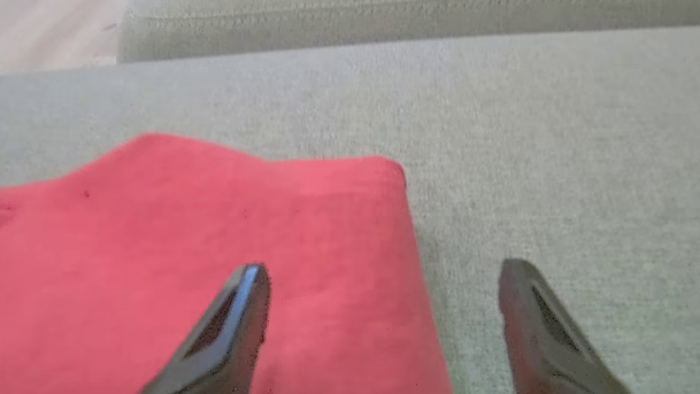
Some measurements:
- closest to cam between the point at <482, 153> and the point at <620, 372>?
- The point at <620, 372>
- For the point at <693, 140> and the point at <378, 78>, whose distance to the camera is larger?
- The point at <378, 78>
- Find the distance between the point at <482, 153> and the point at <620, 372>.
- Approx. 3.9 inches
